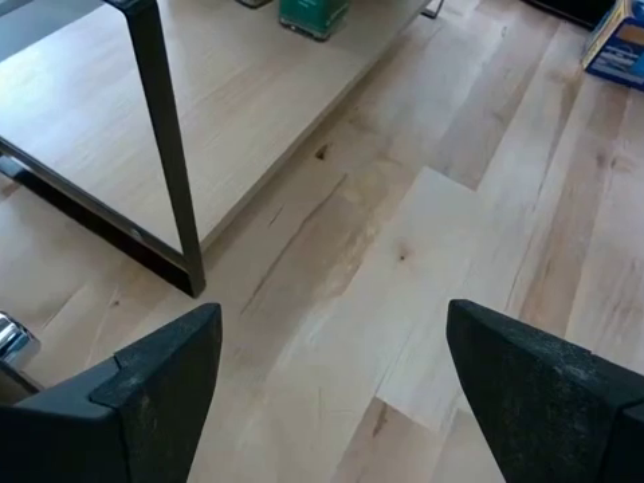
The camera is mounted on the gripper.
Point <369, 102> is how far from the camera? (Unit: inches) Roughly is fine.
That's 15 in.
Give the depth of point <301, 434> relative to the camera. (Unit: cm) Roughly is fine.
Its depth is about 23 cm.
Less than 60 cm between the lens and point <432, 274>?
Yes.
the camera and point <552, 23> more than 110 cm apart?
No.
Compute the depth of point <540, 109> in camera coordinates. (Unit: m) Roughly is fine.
Approximately 0.42 m.
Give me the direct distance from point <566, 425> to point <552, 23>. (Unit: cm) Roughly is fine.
Straight line: 56 cm.
